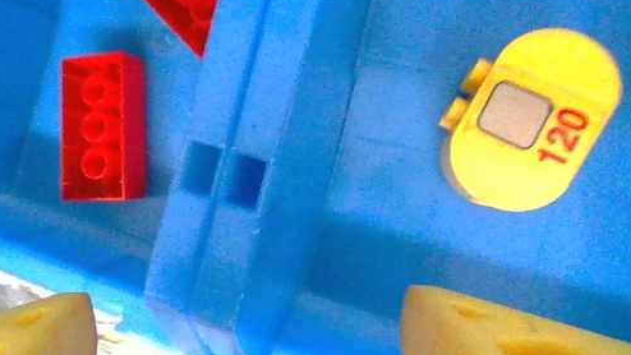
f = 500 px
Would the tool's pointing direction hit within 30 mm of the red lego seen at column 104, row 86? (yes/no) No
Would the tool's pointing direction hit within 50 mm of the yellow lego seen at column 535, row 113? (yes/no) No
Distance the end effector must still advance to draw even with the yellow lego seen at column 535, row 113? Roughly 7.3 cm.
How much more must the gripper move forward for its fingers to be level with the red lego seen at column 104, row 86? The red lego seen at column 104, row 86 is 13.7 cm ahead.
